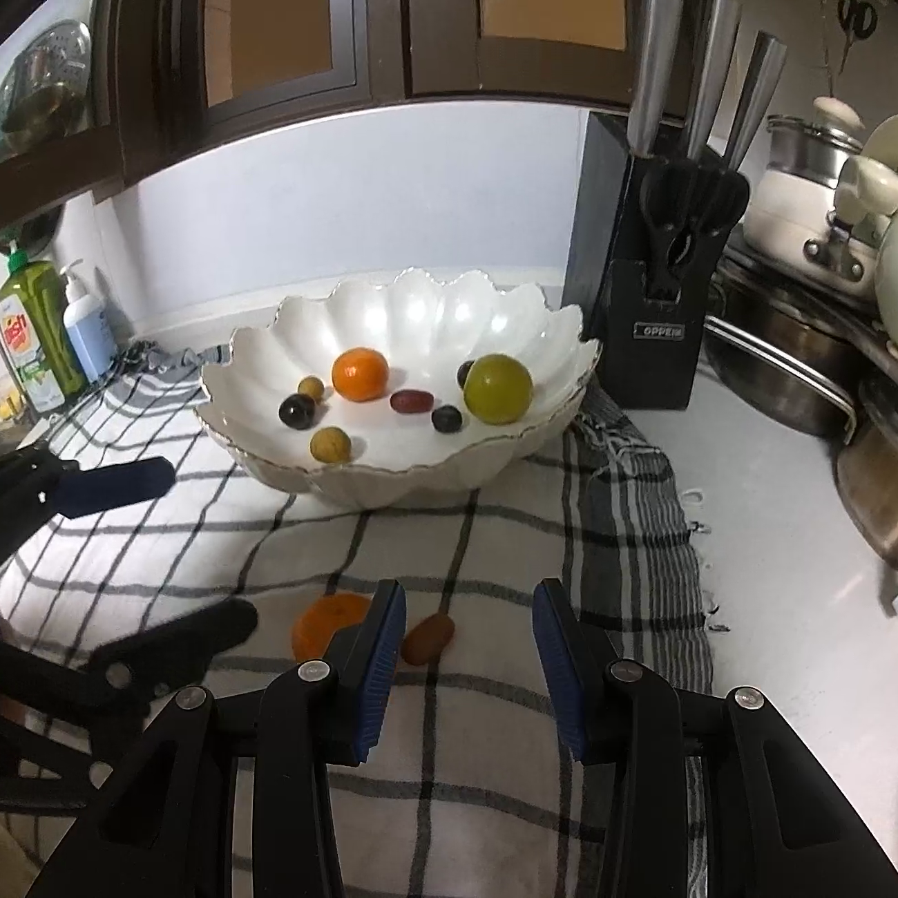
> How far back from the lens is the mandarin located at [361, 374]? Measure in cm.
Roughly 30.7 cm.
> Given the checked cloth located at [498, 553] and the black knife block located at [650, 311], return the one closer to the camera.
The nearer one is the checked cloth.
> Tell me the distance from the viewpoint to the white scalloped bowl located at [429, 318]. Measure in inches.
15.0 in.
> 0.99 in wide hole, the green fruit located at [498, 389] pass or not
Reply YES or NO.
NO.
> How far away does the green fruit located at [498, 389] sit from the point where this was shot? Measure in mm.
Depth: 272 mm.
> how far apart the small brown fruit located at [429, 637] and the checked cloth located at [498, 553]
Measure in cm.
Straight line: 6.5 cm.
